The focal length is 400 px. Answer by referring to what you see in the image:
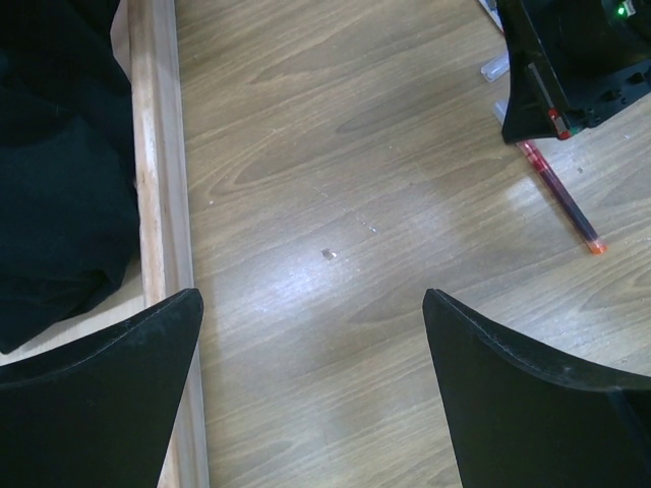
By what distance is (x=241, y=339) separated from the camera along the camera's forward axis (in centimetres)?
32.4

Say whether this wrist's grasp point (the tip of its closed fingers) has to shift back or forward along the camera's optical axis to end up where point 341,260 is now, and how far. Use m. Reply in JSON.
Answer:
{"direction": "forward", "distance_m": 0.174}

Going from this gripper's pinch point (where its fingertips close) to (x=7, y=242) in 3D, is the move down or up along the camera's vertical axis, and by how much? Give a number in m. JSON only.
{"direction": "up", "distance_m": 0.022}

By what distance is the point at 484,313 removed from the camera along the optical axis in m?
0.310

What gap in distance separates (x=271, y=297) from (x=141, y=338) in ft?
0.729

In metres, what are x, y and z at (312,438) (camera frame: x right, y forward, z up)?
(-0.012, 0.311, -0.149)

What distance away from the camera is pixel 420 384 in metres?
0.308

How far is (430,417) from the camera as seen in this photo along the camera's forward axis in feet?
1.001

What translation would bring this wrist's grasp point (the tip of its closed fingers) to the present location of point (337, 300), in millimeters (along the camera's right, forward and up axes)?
(14, 171, -23)

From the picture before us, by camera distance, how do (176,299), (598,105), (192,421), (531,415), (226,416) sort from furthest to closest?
(226,416)
(192,421)
(598,105)
(176,299)
(531,415)

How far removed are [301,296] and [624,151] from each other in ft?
0.925

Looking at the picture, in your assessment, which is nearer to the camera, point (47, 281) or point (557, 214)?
point (47, 281)

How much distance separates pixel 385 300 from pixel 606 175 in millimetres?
202

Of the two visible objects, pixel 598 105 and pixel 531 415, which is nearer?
pixel 531 415

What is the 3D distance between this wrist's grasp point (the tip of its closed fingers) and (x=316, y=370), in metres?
0.184

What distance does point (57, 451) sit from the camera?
0.072 m

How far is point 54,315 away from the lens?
0.296 meters

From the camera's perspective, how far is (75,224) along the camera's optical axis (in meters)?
0.254

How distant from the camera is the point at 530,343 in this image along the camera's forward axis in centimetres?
9.3

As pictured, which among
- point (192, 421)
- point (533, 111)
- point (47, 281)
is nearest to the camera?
point (47, 281)

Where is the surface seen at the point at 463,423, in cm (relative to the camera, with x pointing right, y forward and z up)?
(3.8, 11.0, -4.9)

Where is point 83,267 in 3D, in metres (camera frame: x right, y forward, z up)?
(-0.155, 0.250, -0.012)

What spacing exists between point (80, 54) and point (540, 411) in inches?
12.91

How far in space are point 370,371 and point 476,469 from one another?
216mm

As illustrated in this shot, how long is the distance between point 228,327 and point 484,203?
231 millimetres

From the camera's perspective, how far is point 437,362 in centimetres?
13.6
